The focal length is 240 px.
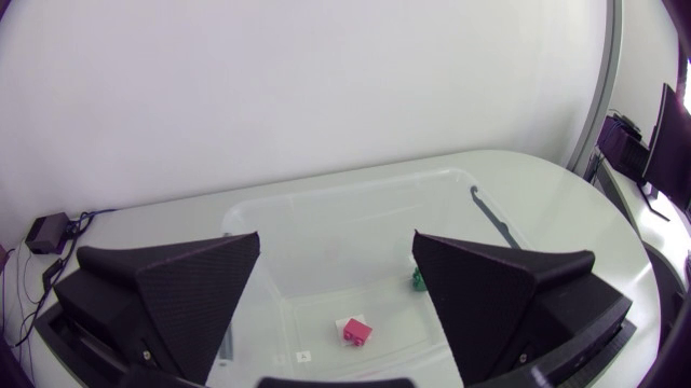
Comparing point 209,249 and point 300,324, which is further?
point 300,324

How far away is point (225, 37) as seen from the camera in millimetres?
349

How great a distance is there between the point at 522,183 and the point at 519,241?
473 millimetres

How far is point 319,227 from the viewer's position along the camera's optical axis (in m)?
0.26

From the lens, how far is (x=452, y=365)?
0.737 ft

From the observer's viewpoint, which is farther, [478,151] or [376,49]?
[478,151]

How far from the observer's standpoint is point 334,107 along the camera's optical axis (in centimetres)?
49.3

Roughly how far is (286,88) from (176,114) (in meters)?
0.23

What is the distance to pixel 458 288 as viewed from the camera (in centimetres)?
6.7

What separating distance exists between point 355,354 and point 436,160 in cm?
51.9

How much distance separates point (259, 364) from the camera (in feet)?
0.53

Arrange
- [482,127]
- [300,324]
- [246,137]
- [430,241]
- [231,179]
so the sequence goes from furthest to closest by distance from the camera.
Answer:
1. [482,127]
2. [231,179]
3. [246,137]
4. [300,324]
5. [430,241]

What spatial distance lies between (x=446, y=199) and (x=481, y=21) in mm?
485

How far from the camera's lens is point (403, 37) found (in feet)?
1.41

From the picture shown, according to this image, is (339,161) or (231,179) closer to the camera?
(231,179)

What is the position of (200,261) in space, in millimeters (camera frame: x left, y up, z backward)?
(40, -25, -61)

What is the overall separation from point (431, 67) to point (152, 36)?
0.58 meters

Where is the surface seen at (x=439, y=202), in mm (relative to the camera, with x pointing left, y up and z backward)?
(-133, -34, -290)

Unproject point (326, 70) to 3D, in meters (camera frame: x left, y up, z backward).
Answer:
(0.017, 0.203, -0.441)

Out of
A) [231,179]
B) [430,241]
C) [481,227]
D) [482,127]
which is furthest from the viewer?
[482,127]

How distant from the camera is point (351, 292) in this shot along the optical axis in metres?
0.33

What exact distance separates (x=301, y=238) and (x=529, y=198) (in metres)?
0.58

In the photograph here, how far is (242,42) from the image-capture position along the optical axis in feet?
1.20
